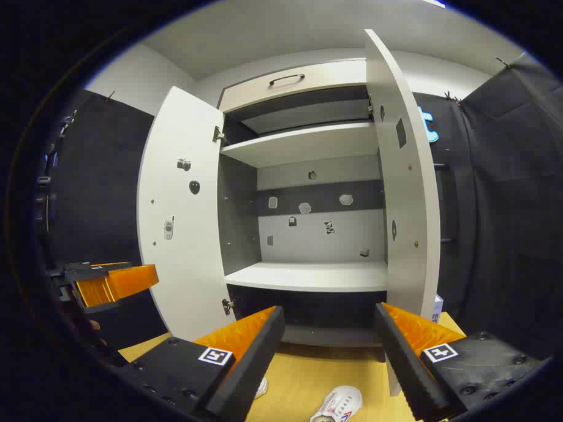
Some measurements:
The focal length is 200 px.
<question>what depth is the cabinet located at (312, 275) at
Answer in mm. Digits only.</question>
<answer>526</answer>
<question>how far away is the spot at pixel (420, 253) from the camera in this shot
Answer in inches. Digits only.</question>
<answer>6.3</answer>
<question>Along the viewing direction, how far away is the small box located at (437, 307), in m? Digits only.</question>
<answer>0.334</answer>
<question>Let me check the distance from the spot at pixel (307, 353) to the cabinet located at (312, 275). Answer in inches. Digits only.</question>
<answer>13.3</answer>
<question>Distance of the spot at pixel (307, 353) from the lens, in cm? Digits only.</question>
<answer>49.6</answer>
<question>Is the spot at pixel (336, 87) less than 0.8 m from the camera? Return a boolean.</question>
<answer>true</answer>
